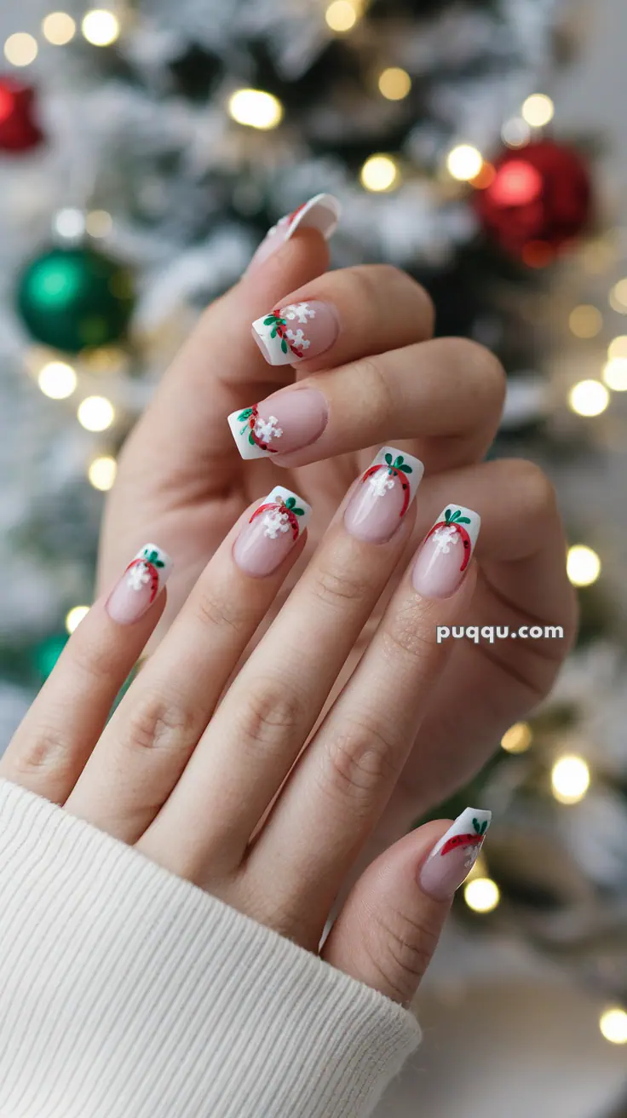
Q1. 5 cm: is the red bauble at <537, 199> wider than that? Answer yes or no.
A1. Yes

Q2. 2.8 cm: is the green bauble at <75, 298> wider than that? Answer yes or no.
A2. Yes

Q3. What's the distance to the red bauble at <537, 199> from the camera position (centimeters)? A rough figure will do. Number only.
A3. 57

